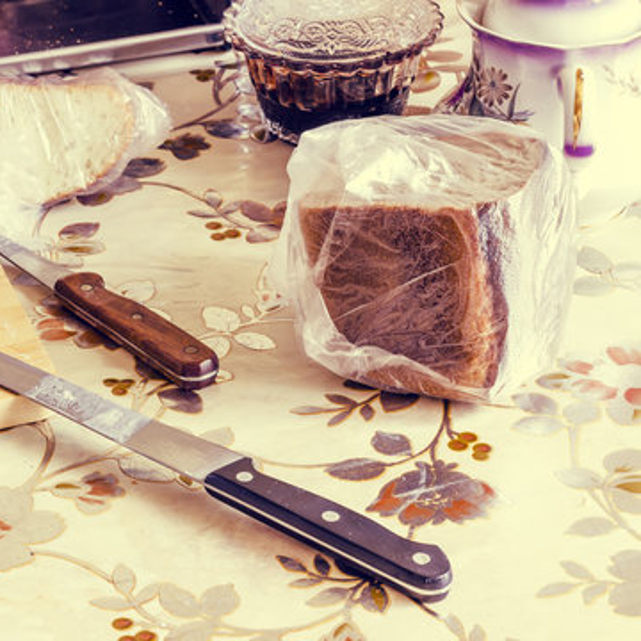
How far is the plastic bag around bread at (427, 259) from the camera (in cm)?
125.3
